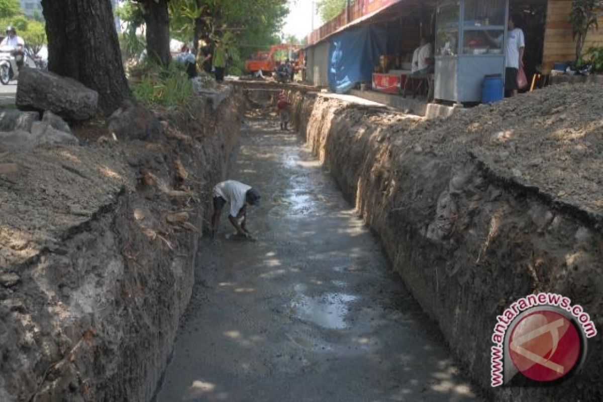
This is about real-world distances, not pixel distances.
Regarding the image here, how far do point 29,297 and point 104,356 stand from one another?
0.75 m

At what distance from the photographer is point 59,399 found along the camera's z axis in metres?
2.93

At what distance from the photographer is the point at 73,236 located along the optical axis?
147 inches

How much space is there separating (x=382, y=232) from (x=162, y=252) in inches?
159

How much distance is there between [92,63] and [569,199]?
6.35 meters

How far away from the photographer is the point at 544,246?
4.10 meters

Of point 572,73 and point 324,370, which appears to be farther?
point 572,73

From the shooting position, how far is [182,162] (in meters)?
8.07

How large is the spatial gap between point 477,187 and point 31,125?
443 cm

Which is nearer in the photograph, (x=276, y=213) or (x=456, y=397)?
(x=456, y=397)

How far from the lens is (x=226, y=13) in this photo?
23.0 metres

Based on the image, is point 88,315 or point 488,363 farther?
point 488,363

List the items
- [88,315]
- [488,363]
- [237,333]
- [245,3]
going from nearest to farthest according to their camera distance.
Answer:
[88,315] < [488,363] < [237,333] < [245,3]

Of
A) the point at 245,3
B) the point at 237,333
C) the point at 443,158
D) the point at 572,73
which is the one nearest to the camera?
the point at 237,333

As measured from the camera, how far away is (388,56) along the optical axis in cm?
1936

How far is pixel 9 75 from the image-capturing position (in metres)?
16.4

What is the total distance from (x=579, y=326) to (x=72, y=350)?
2.75 m

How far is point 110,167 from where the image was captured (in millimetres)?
5426

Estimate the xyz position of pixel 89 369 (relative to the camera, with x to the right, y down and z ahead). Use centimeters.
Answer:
(-120, 95, 333)

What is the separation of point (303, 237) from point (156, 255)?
4.37m

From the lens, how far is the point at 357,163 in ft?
37.7

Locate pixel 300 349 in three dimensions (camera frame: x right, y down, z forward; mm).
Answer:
(-7, 1447, 5742)

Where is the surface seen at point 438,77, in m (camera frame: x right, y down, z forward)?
(2.81, -2.55, 12.16)
